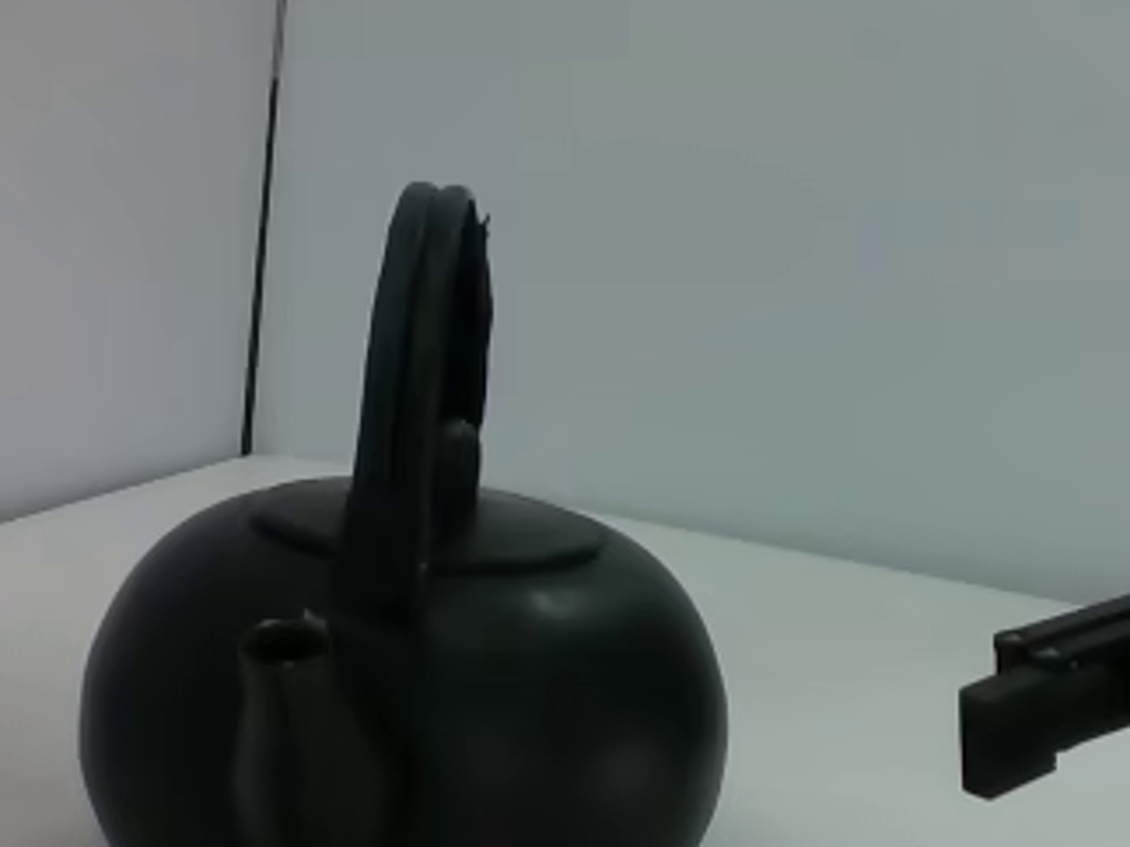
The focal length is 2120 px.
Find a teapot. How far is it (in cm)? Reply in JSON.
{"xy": [407, 733], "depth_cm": 39.1}
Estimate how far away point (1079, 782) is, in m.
0.602
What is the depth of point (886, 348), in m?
0.827
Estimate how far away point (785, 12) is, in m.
0.815
